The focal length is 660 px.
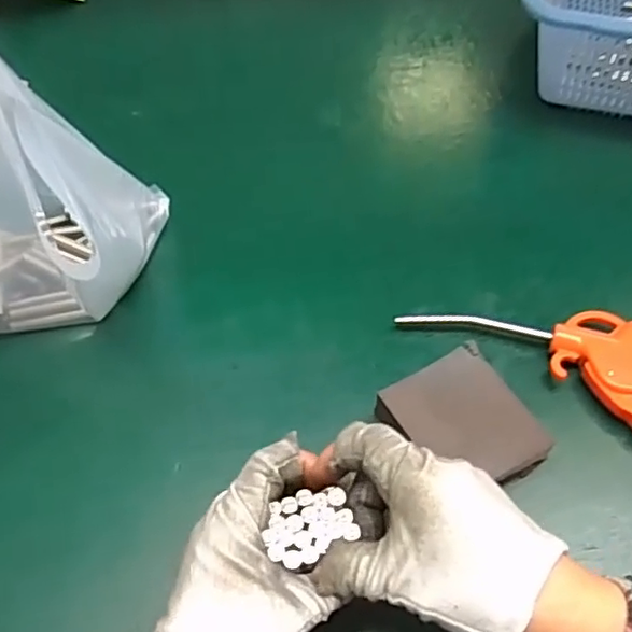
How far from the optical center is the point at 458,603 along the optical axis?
24.9 cm

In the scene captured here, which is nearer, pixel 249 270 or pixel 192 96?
pixel 249 270

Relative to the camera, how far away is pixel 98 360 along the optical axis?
44.1cm

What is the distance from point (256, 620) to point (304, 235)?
0.293 m

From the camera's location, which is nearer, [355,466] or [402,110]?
[355,466]

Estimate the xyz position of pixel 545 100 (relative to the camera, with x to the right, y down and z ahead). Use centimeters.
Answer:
(19.8, -18.4, 56.0)

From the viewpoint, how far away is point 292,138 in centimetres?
57.0

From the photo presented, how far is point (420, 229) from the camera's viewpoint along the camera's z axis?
1.623ft

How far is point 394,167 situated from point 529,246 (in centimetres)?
13.2

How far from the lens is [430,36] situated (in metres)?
0.645

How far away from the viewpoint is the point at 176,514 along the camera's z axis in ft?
1.207

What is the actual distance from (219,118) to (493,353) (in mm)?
323

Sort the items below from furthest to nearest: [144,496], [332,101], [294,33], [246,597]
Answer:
1. [294,33]
2. [332,101]
3. [144,496]
4. [246,597]

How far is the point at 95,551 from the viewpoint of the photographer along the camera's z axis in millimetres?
359

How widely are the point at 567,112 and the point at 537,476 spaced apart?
14.12 inches

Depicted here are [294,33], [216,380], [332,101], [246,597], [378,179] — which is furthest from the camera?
[294,33]

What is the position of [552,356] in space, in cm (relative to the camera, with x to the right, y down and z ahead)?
(15.0, 2.6, 40.1)

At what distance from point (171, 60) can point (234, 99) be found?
0.081 metres

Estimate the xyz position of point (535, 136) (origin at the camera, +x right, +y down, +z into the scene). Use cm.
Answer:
(18.9, -15.3, 55.8)

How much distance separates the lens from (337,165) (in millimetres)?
545

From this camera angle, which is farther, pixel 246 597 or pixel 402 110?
pixel 402 110

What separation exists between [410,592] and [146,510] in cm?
17.2

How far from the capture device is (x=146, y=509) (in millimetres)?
370
